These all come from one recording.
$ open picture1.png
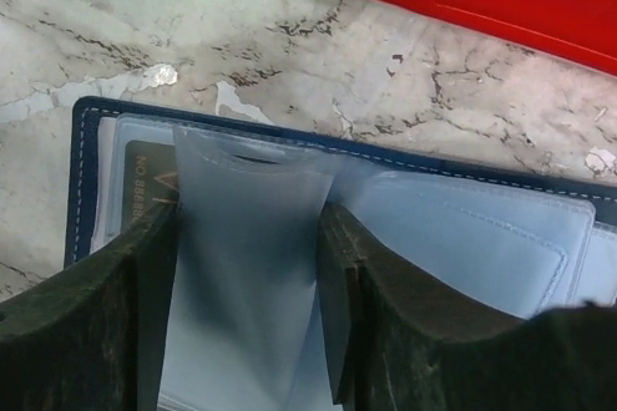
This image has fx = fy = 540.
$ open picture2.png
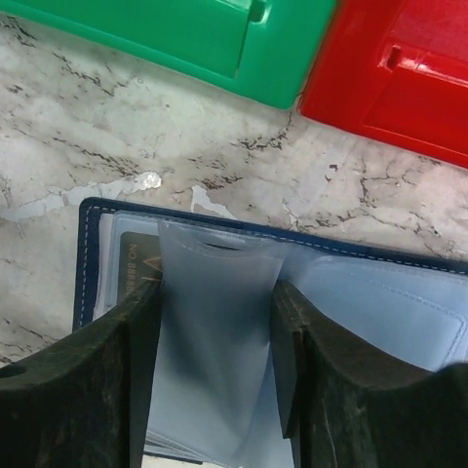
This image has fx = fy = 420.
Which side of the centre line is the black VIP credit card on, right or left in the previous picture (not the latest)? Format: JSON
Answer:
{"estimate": "left"}
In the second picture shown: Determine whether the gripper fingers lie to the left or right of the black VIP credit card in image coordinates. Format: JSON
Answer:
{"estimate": "right"}
